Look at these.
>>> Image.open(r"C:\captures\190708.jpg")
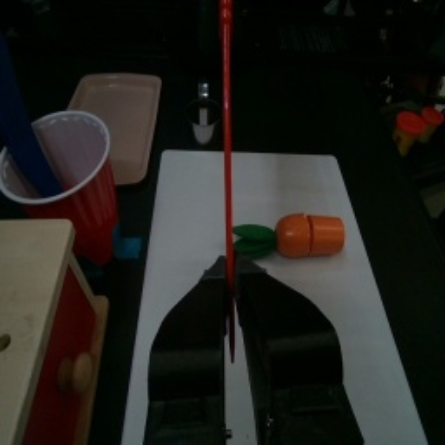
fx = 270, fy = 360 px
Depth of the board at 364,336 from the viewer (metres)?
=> 0.298
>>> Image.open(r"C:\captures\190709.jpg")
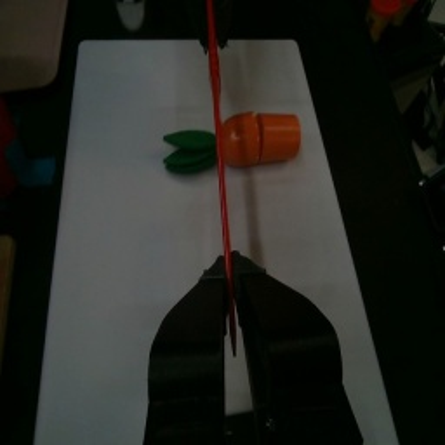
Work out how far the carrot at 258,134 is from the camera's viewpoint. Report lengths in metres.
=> 0.266
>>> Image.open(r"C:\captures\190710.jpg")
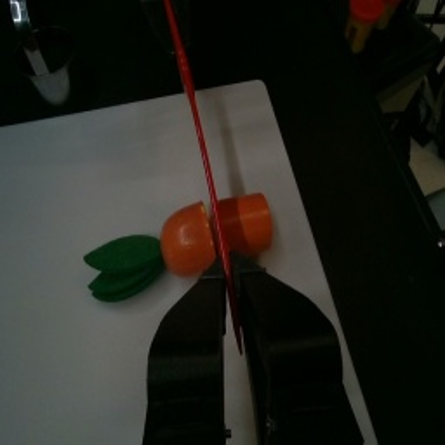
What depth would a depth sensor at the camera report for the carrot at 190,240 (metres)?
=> 0.191
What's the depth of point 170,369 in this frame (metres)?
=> 0.070
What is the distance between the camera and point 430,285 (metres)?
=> 0.223
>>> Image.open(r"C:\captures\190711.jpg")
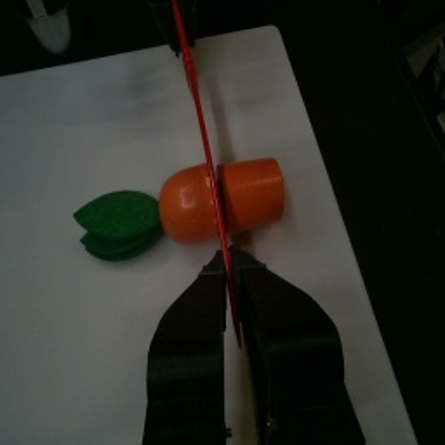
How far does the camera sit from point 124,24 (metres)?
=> 0.257
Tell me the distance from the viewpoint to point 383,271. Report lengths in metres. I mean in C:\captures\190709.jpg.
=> 0.274
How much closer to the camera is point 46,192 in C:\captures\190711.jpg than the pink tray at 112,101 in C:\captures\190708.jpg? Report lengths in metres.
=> 0.275
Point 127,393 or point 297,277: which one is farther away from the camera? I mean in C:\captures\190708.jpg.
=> point 297,277
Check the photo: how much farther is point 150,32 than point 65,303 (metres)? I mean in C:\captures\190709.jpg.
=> 0.106
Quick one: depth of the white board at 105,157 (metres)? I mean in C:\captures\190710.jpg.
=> 0.254
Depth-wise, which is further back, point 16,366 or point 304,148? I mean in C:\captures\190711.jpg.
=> point 304,148
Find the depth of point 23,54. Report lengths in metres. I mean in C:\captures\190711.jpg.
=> 0.244
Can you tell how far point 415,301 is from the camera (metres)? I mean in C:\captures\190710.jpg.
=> 0.218
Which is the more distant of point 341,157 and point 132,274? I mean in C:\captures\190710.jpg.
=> point 341,157
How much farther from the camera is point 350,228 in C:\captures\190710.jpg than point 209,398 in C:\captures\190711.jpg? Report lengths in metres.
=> 0.169
